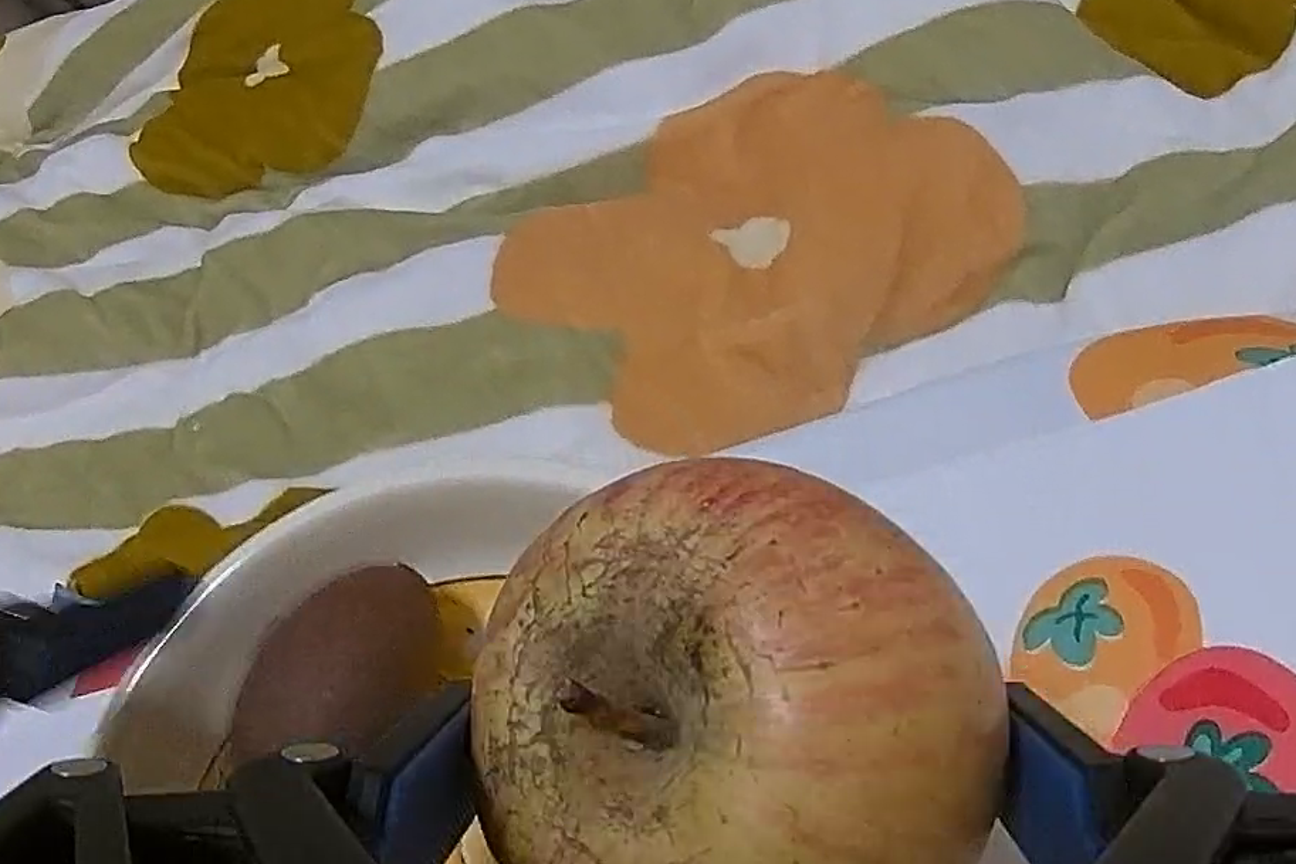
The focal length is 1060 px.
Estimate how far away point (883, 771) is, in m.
0.099
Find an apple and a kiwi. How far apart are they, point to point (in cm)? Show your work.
Apple: at (738, 705), depth ≈ 10.1 cm
Kiwi: at (352, 654), depth ≈ 21.9 cm
Gap in the image plane ≈ 8.5 cm
Depth gap = 21.9 - 10.1 = 11.8 cm
Total distance = sqrt(gap in the image plane^2 + depth gap^2) = sqrt(8.5^2 + 11.8^2) = 14.5 cm
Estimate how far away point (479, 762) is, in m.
0.118
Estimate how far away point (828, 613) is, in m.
0.104
